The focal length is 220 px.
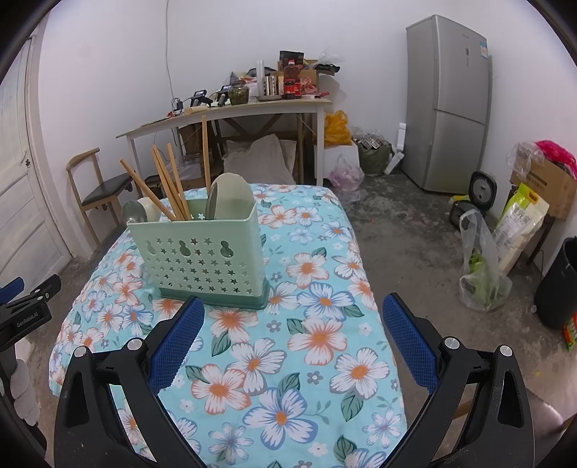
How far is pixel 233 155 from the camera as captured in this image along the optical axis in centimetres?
133.2

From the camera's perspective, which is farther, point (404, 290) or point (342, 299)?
point (404, 290)

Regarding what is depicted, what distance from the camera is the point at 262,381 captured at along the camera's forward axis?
0.210 meters

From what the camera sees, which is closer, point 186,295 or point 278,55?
point 186,295

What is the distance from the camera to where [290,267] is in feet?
1.145

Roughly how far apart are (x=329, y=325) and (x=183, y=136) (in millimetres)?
1843

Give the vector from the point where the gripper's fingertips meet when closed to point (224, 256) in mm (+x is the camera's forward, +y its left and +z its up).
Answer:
(121, 84, 14)

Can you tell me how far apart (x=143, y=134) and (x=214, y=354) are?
1238mm

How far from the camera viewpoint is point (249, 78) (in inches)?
56.84

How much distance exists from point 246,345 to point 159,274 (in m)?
0.165

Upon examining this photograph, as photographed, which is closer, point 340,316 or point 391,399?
point 391,399

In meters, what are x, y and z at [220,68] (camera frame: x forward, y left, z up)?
(1.646, 0.736, 1.685)

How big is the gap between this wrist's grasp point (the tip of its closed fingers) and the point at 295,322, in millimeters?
160

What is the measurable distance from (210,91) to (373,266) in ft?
7.208

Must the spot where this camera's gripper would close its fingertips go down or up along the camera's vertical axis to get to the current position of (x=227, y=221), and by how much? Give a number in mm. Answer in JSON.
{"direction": "up", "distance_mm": 53}

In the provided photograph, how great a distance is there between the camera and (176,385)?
193 millimetres

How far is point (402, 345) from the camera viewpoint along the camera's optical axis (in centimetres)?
8.2

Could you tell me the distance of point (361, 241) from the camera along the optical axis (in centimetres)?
118.7

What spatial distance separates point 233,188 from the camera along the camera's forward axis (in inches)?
10.07

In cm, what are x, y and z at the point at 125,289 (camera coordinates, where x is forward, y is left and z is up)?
(29.5, 29.3, -9.1)

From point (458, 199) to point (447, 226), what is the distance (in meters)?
0.335

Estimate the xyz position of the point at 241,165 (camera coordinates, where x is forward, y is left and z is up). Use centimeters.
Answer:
(138.4, 34.9, 47.6)

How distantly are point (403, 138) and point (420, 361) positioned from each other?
221.0 centimetres

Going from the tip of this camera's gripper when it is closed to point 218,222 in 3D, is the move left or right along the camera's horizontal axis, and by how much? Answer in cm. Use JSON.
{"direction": "left", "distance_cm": 8.1}

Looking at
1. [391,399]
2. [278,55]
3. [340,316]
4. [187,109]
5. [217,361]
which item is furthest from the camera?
[278,55]

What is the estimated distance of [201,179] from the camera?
123.7 cm

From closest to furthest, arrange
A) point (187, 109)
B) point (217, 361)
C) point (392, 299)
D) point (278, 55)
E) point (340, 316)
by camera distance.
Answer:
1. point (392, 299)
2. point (217, 361)
3. point (340, 316)
4. point (187, 109)
5. point (278, 55)
